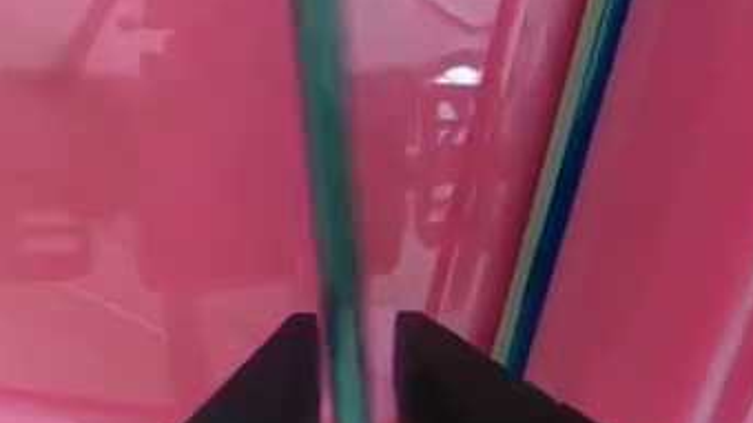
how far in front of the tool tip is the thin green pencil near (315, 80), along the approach 2.2 cm
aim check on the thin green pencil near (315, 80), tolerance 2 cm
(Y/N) N
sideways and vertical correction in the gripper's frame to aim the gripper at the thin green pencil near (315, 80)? 0.6 cm to the left; 3.5 cm up
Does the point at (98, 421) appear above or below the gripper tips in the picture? below
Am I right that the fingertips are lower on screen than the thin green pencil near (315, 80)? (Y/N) Y
